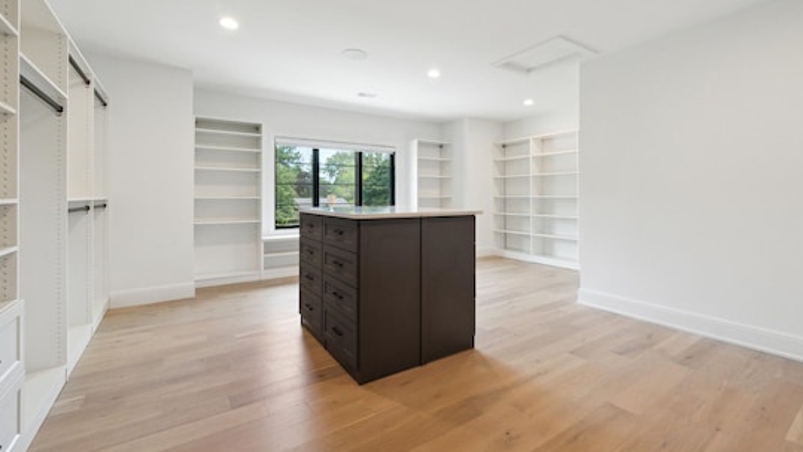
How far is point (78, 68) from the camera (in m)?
2.623
